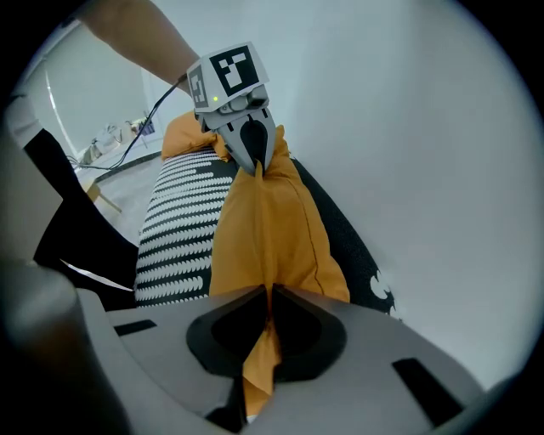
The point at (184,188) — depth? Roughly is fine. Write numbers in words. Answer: Twenty-four inches
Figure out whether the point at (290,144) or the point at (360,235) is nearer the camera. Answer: The point at (360,235)
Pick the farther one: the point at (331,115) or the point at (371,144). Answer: The point at (331,115)
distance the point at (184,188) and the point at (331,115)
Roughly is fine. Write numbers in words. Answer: Twenty-eight inches
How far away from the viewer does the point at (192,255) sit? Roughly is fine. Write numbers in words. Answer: Seventeen inches
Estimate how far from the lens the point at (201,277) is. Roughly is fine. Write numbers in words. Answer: Sixteen inches
